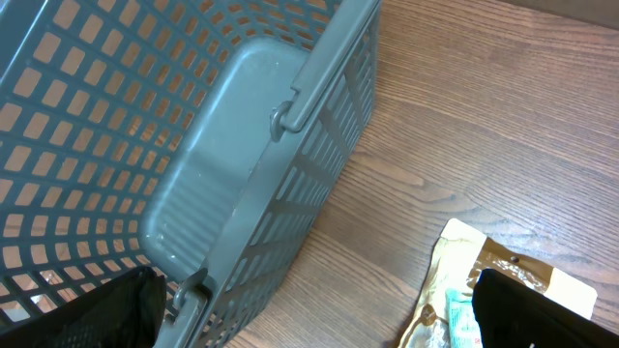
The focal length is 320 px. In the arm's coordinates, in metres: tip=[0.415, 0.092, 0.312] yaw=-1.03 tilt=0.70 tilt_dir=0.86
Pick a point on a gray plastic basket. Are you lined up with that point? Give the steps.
Gray plastic basket: at (188, 104)
Spot straight below the gripper: (375, 250)
Offset right in the picture ≈ -0.246 m
Offset up in the picture ≈ 0.195 m
Picture right, in the arm's axes = (cos(yaw), sin(yaw)) = (cos(-1.03), sin(-1.03)) = (0.515, -0.857)
Picture up, in the arm's axes = (-sin(yaw), cos(yaw)) = (0.857, 0.515)
Move = offset right · picture right + offset up · picture up = -0.246 · (0.515, -0.857) + 0.195 · (0.857, 0.515) = (0.040, 0.311) m
Goal = tip + move = (0.415, 0.092) + (0.040, 0.311) = (0.455, 0.403) m
Length of the move = √(0.040² + 0.311²) = 0.314 m
Lined up (within 0.02 m)? 0.314 ≥ 0.02, so no
